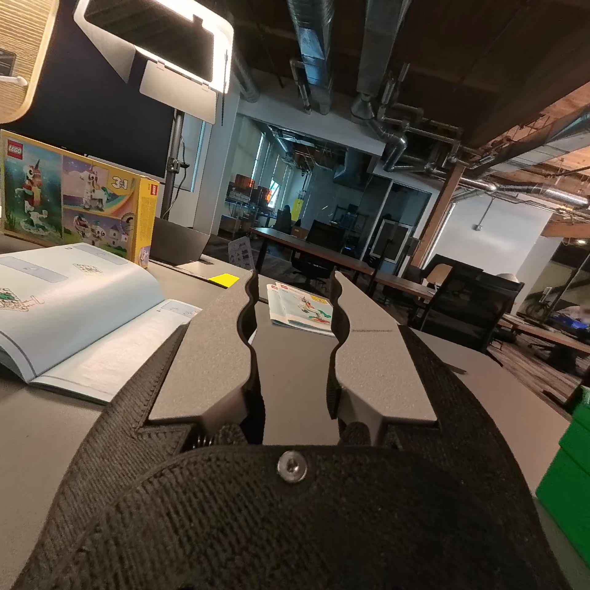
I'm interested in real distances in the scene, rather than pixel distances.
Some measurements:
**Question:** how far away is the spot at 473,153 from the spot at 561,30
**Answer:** ~173 cm

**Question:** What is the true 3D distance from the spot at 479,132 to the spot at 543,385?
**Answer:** ~359 cm

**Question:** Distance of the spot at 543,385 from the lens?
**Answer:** ~300 cm

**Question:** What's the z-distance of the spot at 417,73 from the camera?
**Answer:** ~330 cm

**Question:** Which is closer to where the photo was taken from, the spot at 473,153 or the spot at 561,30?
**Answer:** the spot at 561,30

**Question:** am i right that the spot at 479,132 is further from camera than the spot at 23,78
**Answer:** yes

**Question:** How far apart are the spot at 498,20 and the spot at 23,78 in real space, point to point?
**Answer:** ~407 cm

